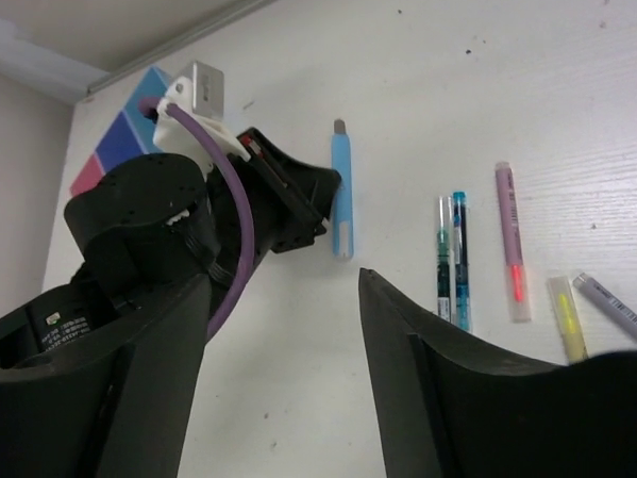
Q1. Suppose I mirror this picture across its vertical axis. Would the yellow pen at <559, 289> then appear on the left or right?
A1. left

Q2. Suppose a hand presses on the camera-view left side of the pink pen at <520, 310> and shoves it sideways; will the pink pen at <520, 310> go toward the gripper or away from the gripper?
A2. away from the gripper

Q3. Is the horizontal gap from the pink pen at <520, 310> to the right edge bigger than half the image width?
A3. no

